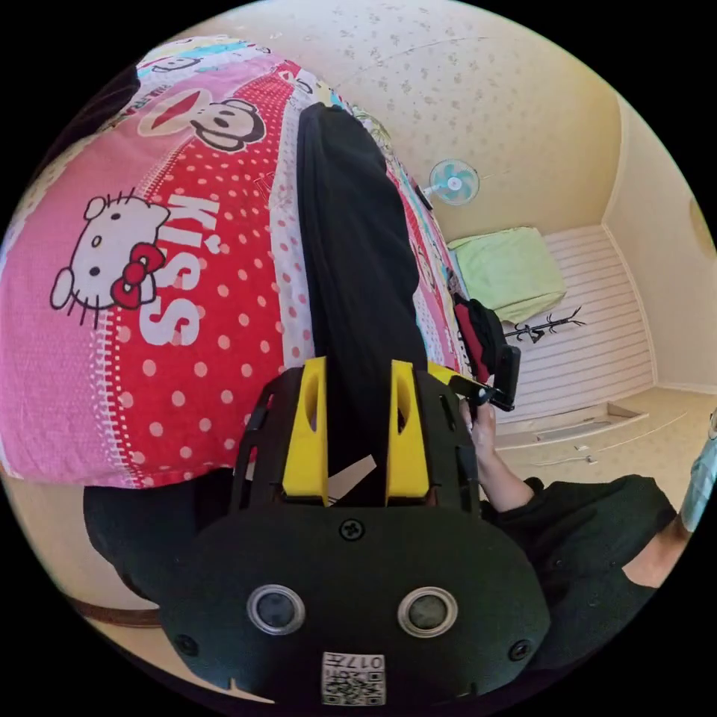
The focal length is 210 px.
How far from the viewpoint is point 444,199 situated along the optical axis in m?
1.140

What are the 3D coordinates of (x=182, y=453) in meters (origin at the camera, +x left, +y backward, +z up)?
(0.093, -0.080, -0.045)

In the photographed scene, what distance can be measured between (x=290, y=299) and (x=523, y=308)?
7.914 ft

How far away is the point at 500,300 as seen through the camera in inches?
70.35

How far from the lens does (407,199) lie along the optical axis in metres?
0.742

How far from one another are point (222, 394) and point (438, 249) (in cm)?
114.9

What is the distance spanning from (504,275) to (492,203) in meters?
0.736

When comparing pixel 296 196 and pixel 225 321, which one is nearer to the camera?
pixel 225 321

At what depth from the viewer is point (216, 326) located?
99mm

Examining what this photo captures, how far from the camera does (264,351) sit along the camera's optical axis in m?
0.125

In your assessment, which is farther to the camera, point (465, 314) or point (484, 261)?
point (484, 261)

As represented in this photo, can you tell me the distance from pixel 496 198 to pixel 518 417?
2.329 m

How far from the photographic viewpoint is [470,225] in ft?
5.631

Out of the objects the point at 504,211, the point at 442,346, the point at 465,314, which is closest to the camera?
the point at 442,346

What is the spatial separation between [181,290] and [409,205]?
95.5 cm

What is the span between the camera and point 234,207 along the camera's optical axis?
0.112 metres

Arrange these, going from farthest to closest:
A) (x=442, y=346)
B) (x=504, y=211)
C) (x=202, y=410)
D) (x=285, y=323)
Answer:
(x=504, y=211) > (x=442, y=346) > (x=285, y=323) > (x=202, y=410)

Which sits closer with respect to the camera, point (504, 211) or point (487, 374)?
point (487, 374)

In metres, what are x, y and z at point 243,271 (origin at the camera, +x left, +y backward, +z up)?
(0.076, -0.115, 0.061)

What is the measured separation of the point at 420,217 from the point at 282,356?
107.2 centimetres

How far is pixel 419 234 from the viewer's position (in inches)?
25.82

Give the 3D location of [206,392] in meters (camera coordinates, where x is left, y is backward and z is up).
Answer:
(0.082, -0.093, -0.013)

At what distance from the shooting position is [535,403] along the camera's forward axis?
189.8 cm
